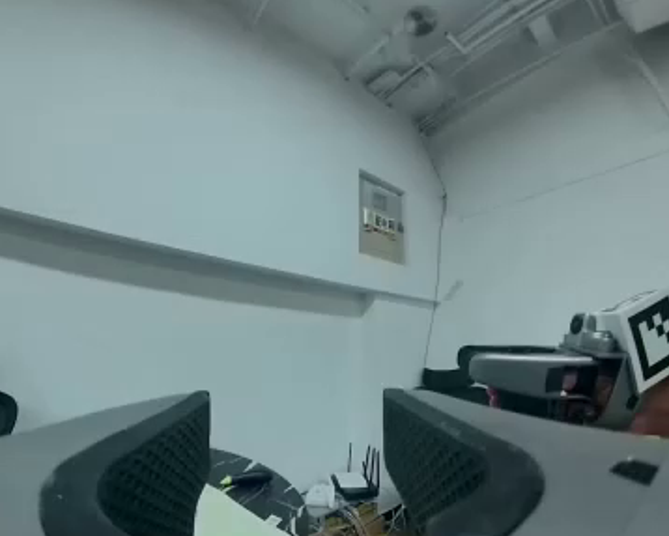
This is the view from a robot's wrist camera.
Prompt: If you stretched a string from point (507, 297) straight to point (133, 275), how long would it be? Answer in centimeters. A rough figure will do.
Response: ~202 cm

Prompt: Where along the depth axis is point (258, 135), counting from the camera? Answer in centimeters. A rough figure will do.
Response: ~128 cm

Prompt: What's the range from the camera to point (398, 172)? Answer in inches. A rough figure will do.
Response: ~78 in

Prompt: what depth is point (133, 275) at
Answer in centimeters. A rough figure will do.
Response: ~97 cm

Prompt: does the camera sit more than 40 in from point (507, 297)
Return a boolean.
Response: true

